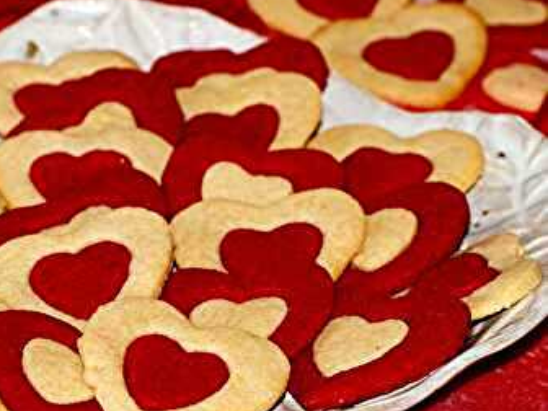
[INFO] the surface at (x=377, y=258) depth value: 0.942 meters
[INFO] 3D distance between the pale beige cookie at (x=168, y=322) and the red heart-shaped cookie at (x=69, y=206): 0.082 meters
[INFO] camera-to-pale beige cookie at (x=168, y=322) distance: 0.887 meters
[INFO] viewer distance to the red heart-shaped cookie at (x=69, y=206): 0.949 meters
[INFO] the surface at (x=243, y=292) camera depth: 0.912 meters
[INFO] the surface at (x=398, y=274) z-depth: 0.936 meters
